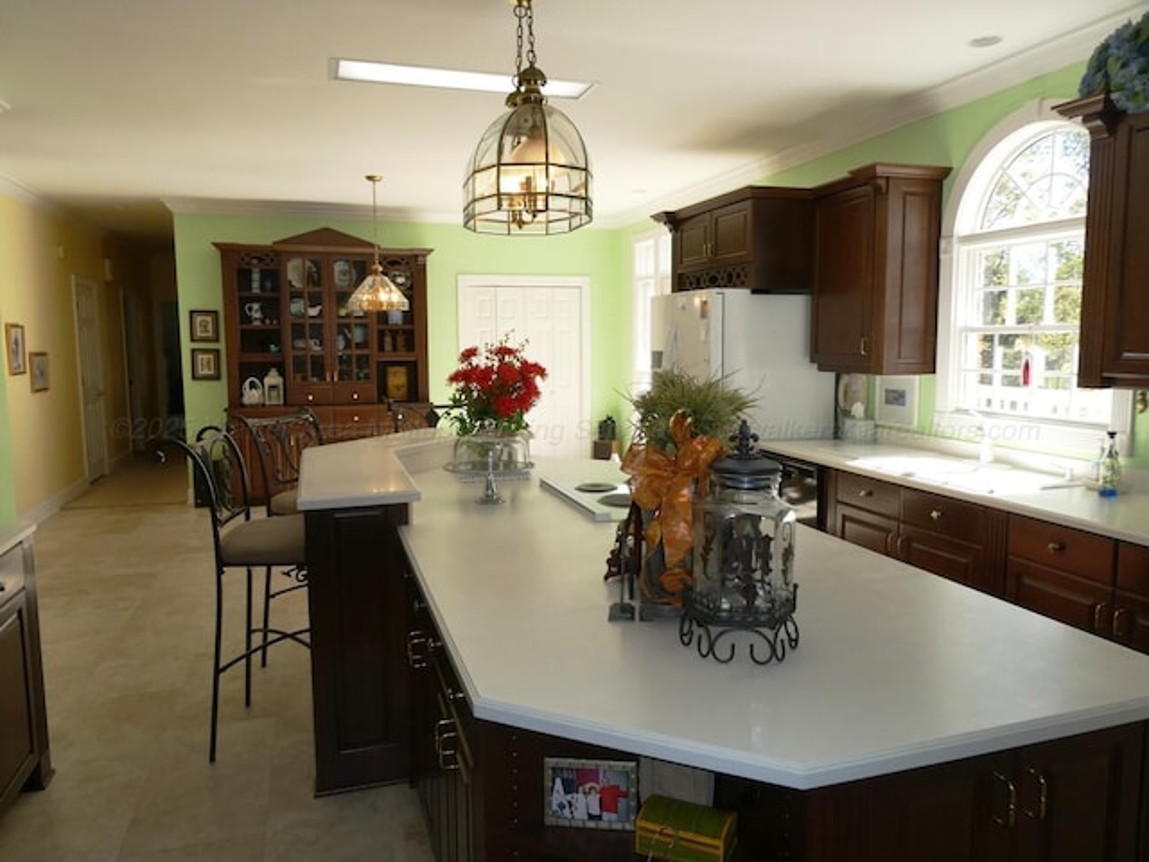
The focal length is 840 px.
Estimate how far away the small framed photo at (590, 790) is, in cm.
146.7
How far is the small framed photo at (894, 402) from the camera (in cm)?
470.3
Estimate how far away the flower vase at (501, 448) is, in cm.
337.3
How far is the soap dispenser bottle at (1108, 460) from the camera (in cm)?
322.7
